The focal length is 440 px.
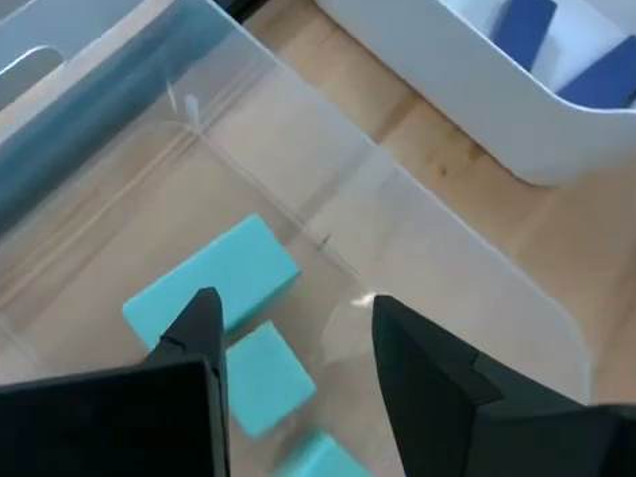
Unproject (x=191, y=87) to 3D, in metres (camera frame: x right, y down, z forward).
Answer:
(-0.062, -0.073, 0.209)

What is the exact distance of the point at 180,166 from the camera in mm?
201

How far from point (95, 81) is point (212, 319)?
0.452ft

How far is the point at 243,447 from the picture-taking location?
178mm

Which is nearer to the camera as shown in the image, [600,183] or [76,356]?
[76,356]

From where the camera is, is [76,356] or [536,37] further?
[536,37]

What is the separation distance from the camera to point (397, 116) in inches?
8.99

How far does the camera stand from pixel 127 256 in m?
0.19

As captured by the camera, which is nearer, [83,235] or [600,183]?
[83,235]

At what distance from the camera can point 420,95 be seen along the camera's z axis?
0.23 m

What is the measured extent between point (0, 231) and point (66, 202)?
0.03 meters

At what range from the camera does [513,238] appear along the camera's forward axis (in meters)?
0.22

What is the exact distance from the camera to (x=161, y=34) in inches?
7.12

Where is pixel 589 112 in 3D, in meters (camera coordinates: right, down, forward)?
(0.104, -0.048, 0.171)

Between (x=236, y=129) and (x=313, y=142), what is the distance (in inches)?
1.50

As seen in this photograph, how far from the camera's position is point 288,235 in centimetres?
20.3

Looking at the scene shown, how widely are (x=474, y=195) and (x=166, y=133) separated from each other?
15.4cm

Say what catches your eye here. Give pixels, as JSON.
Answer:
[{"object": "teal blocks", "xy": [218, 287]}]
